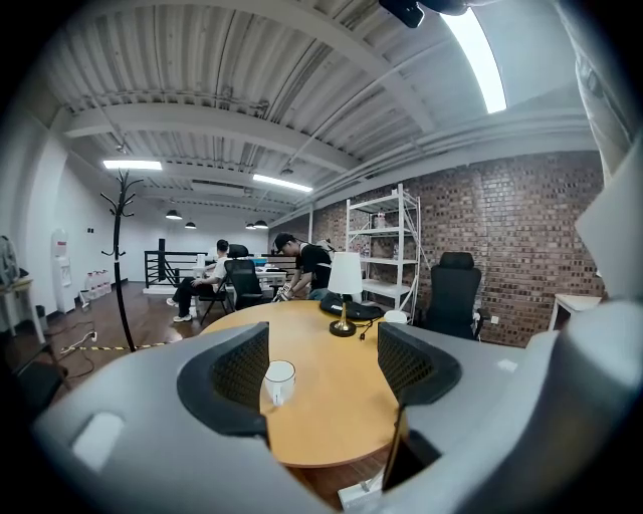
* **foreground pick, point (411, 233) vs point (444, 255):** point (444, 255)
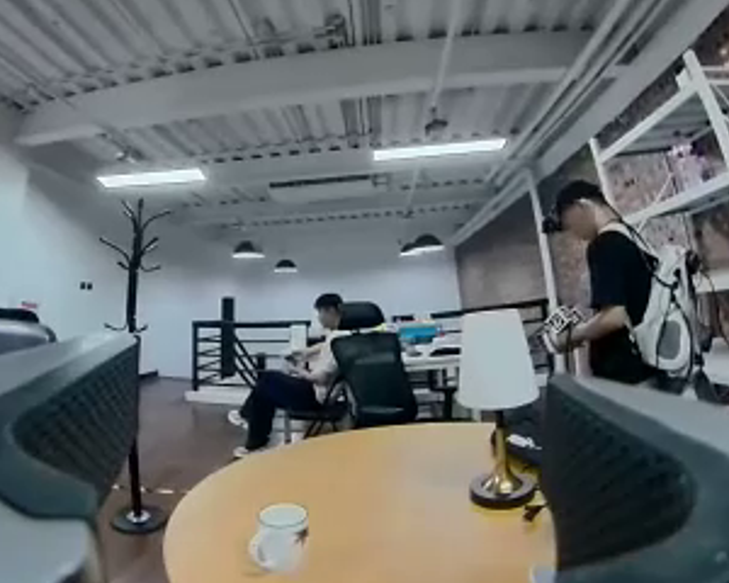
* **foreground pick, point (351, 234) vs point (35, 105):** point (35, 105)
